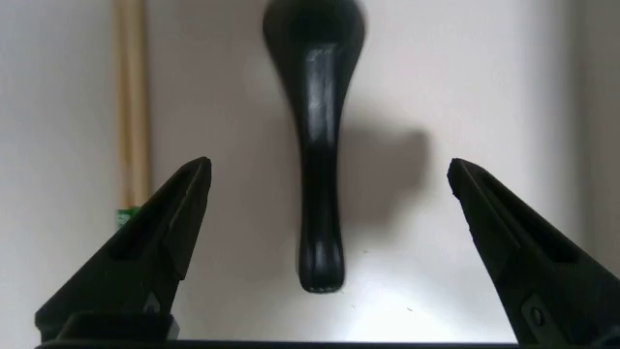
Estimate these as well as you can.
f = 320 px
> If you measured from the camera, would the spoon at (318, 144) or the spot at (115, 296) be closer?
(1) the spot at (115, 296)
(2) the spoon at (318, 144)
1
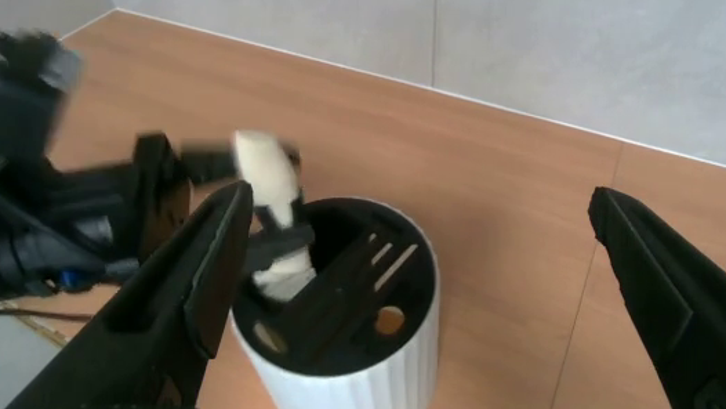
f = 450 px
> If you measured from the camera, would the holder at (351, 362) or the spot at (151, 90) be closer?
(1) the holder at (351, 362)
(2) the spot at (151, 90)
1
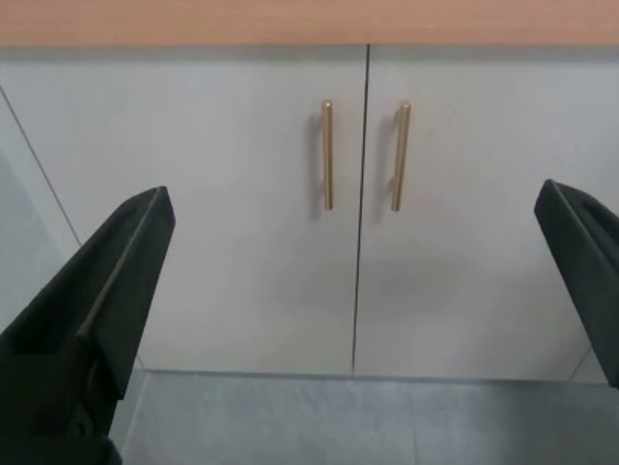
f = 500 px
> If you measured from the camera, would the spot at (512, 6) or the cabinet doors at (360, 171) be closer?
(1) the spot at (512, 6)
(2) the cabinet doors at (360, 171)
1
